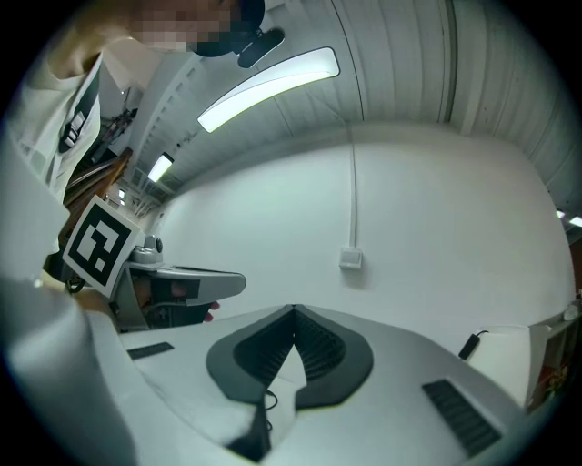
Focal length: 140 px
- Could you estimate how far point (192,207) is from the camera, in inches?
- 59.7 in
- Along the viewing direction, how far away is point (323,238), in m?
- 0.651 m
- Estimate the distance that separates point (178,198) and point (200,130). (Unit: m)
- 1.367 m
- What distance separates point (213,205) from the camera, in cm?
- 127.1 cm
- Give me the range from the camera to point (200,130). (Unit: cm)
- 127.4 cm
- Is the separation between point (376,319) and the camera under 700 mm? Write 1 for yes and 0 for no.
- 1
